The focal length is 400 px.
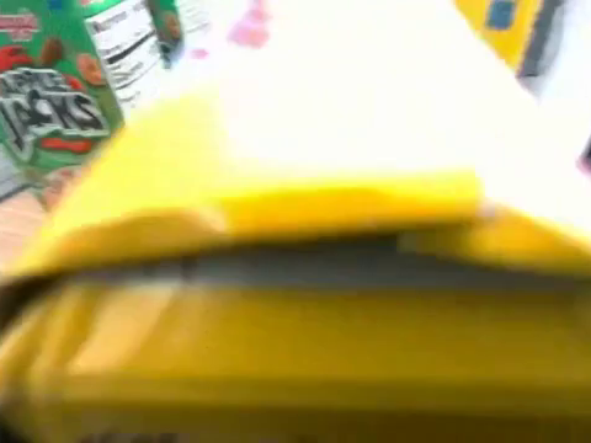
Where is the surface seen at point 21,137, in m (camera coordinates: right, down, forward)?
(-0.122, -0.038, 0.180)

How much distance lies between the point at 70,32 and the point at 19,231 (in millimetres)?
130

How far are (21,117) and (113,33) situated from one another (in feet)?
0.206

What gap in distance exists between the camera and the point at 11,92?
0.165m

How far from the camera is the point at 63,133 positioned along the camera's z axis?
0.171 metres

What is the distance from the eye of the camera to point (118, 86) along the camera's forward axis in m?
0.152

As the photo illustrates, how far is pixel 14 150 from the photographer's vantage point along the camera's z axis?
18.7 centimetres

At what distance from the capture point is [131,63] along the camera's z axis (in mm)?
155

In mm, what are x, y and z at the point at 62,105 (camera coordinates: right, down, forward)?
(-93, -47, 161)

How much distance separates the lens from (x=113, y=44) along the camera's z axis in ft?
0.477

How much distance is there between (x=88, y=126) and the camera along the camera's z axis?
165mm

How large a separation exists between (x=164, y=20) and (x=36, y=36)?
0.186 feet

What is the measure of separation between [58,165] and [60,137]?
18 mm

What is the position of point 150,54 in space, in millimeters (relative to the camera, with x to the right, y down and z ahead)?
(-60, -69, 166)

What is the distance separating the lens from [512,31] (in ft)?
0.339

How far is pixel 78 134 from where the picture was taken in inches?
6.67
